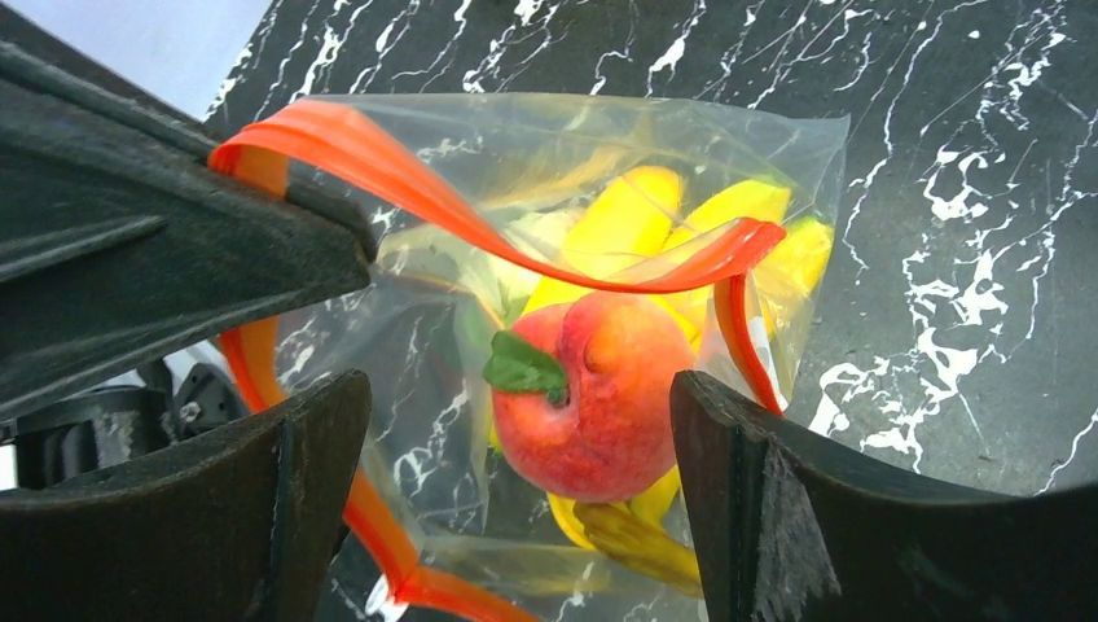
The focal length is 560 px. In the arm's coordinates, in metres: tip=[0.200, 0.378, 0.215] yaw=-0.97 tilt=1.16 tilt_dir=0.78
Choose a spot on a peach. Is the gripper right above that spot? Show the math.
Peach: at (584, 437)
Where the gripper would land: (542, 388)
Offset right in the image: about 0.011 m
Offset up in the image: about -0.014 m
Image right, in the arm's axes = (cos(yaw), sin(yaw)) = (cos(-0.97), sin(-0.97)) = (0.565, -0.825)
Image up, in the arm's axes = (-sin(yaw), cos(yaw)) = (0.825, 0.565)
Move = offset right * image right + offset up * image up = 0.011 * (0.565, -0.825) + (-0.014) * (0.825, 0.565) = (-0.005, -0.017) m
Goal = tip + move = (0.200, 0.378) + (-0.005, -0.017) = (0.195, 0.361) m
Distance to move = sqrt((-0.005)^2 + (-0.017)^2) = 0.018 m
Lined up (within 0.02 m)? 0.018 < 0.02, so yes
